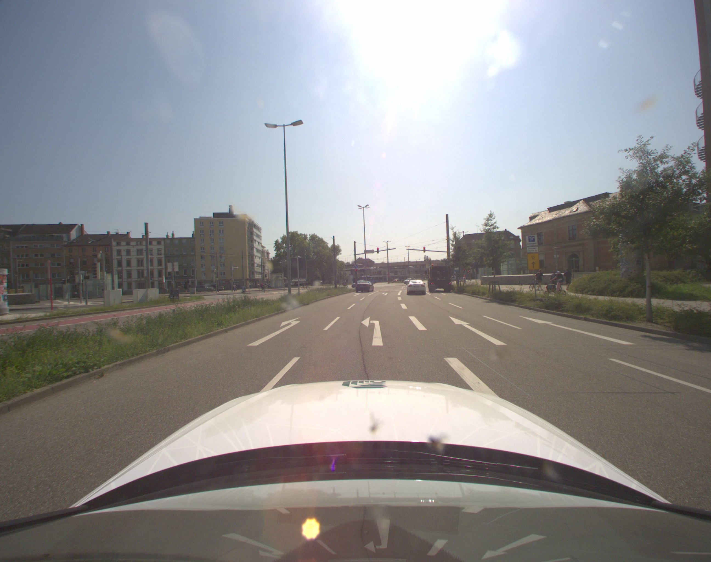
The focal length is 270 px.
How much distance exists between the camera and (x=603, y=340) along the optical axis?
6397 mm

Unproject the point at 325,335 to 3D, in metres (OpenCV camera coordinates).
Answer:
(-0.97, 1.54, 7.45)

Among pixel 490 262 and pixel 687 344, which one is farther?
pixel 490 262

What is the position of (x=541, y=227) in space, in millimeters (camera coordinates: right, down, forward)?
(34547, -9886, 50917)

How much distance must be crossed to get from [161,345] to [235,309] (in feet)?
18.8

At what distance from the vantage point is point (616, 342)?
618cm

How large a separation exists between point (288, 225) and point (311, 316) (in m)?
8.74

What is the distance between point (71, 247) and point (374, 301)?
107 metres

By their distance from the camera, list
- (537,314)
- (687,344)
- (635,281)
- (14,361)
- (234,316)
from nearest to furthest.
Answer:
(14,361) < (687,344) < (234,316) < (537,314) < (635,281)

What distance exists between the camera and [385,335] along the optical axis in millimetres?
7412

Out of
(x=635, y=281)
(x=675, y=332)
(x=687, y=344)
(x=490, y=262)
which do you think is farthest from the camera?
(x=490, y=262)

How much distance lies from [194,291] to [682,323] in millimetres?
59356

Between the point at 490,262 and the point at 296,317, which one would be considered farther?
the point at 490,262

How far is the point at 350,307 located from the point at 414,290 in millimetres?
12310

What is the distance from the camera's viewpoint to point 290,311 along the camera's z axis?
44.5 feet

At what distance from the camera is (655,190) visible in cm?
786

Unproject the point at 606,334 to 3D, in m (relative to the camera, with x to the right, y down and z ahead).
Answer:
(6.59, 1.45, 7.12)

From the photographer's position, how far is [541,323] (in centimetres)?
889

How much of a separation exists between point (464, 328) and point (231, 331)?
7.25 meters

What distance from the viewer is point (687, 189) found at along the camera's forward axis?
22.8 ft

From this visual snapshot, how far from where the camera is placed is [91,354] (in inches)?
181

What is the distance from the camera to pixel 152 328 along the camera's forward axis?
5.99m

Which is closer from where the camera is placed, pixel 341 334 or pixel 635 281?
pixel 341 334
